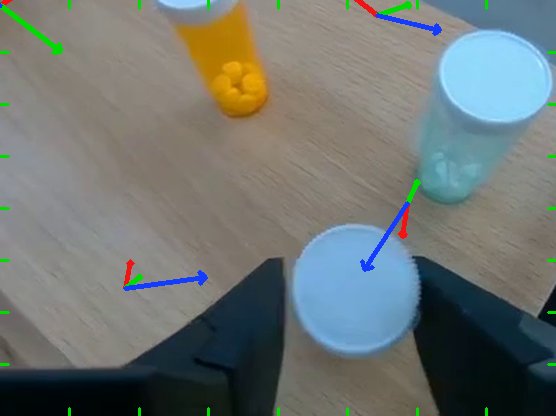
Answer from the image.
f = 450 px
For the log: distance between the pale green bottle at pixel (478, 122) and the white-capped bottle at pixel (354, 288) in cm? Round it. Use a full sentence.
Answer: A string stretched from the pale green bottle at pixel (478, 122) to the white-capped bottle at pixel (354, 288) would measure 5 centimetres.
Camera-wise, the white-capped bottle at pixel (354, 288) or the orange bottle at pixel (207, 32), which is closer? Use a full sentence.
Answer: Depth-wise, of the white-capped bottle at pixel (354, 288) and the orange bottle at pixel (207, 32), the nearer is the white-capped bottle.
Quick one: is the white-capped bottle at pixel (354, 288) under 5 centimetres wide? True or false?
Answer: true
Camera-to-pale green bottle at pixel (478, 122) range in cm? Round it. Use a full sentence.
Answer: The pale green bottle at pixel (478, 122) lies at roughly 10 centimetres from the camera.
